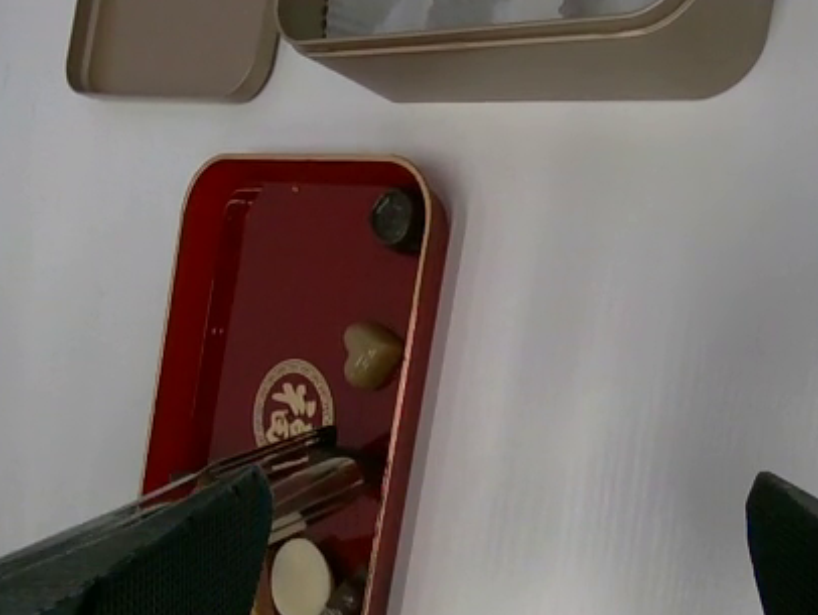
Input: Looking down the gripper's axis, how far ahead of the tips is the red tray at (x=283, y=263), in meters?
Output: About 0.213 meters
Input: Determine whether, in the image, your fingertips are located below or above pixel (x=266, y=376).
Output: Below
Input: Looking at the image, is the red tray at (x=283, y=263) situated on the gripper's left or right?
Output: Left
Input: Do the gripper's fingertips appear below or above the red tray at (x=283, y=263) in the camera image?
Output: Below
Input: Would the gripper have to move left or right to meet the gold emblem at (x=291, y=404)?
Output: Left
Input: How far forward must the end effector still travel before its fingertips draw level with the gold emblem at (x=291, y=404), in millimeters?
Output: About 155 millimeters
